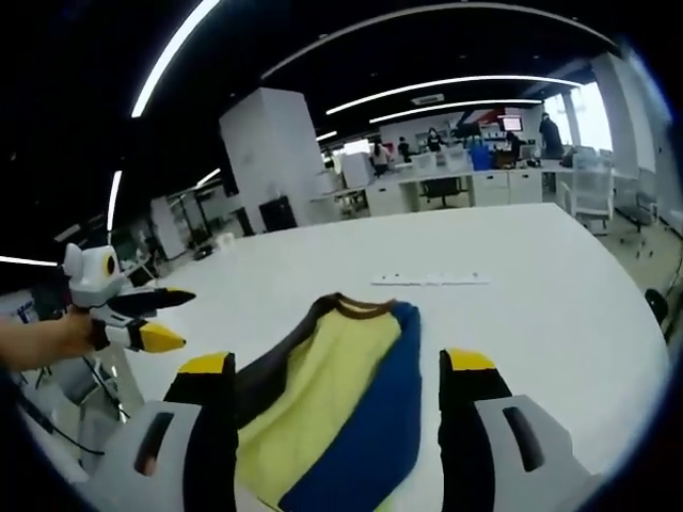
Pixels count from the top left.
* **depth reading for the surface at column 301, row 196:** 3.02 metres.
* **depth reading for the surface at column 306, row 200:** 3.11 metres.
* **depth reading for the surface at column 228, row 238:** 1.62 metres.
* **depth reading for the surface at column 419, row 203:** 3.05 metres.
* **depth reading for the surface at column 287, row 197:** 2.91 metres.
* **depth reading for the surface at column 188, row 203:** 5.90 metres.
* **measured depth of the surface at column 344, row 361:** 0.34 metres.
